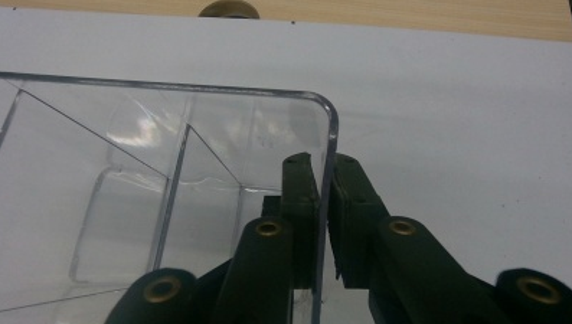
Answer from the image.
Operator: between the surface at (360, 216) and the surface at (457, 123) which is further from camera
Robot: The surface at (457, 123).
Operator: Does the surface at (366, 98) lie farther from the camera than the surface at (356, 278)? True or false?
Robot: True
Operator: Say how far the surface at (396, 72) is from the surface at (340, 91). Report lengths in centimeters. A rough figure will do.
Robot: Straight line: 4 centimetres.
Operator: Tell me how far into the scene the surface at (340, 91) sits, measured from the camera. Report lengths in centimeters. A rough figure will do.
Robot: I'd say 19 centimetres.
Operator: How long would a straight line from the surface at (457, 123) to the surface at (366, 98) be in centimeters? A rough figure will do.
Robot: About 5 centimetres apart.
Operator: Tell me if the surface at (396, 72) is nearer to the camera than 9 centimetres. True or false?
Robot: False
Operator: Let me check the distance from the surface at (356, 278) to the surface at (372, 59). Report lengths in centimeters. A rough figure will do.
Robot: Just about 16 centimetres.
